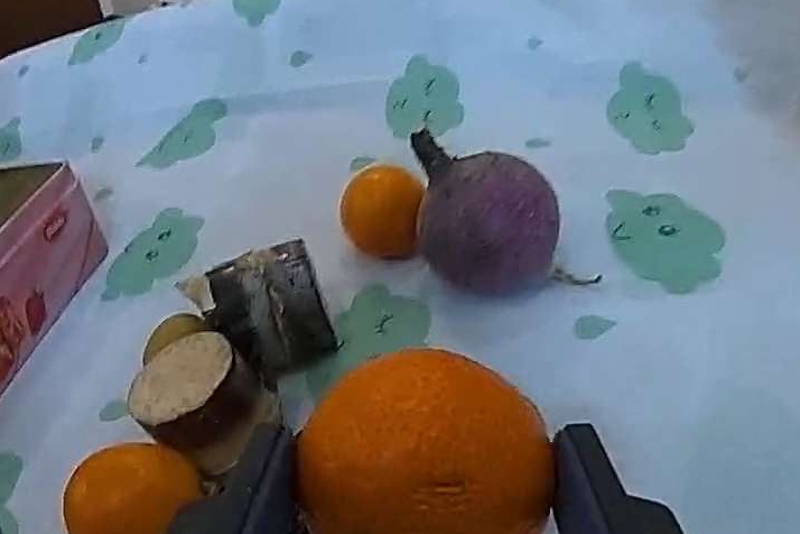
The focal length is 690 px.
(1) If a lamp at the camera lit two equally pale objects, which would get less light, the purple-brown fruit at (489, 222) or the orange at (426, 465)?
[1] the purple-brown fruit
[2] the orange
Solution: [1] the purple-brown fruit
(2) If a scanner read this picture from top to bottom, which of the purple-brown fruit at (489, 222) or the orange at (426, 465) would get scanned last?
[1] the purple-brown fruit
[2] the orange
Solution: [2] the orange
